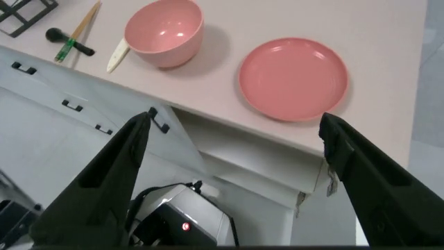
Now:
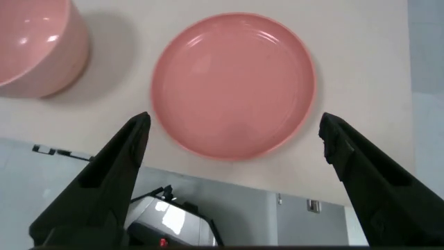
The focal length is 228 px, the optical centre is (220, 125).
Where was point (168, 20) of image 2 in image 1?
[254, 36]
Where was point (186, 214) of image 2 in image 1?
[211, 206]
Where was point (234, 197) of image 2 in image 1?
[254, 209]
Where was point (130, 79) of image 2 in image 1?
[224, 67]
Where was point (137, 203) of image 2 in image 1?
[170, 188]
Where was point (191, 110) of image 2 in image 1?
[262, 92]
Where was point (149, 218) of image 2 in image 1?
[178, 203]
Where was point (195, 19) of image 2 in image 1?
[273, 38]
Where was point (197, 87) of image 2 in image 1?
[269, 79]
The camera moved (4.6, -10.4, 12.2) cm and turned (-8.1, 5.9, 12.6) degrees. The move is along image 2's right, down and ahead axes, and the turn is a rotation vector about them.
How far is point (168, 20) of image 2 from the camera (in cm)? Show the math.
In image 1: (254, 36)
Lens distortion: small
With the camera's turn undone = (254, 36) rotated by (8.1, -5.9, -12.6) degrees = (207, -6)
Disparity in x = 207 - 168 = 39 px
Pixels from centre = 207 - 220 = -13 px
Depth = (focal length × move right - pixels from centre × move ahead) / disparity = (228 × 4.6 - (-13) × 12.2) / 39 = (1048.8 - (-158.6)) / 39 = 1207.4 / 39 = 31.0 cm
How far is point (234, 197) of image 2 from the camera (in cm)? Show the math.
In image 1: (254, 209)
Lens distortion: small
With the camera's turn undone = (254, 209) rotated by (8.1, -5.9, -12.6) degrees = (243, 167)
Disparity in y = 167 - 197 = -30 px
Pixels from centre = 167 - 125 = 42 px
Depth = (focal length × move down - pixels from centre × move ahead) / disparity = (228 × (-10.4) - 42 × 12.2) / (-30) = (-2371.2 - 512.4) / (-30) = -2883.6 / (-30) = 96.1 cm
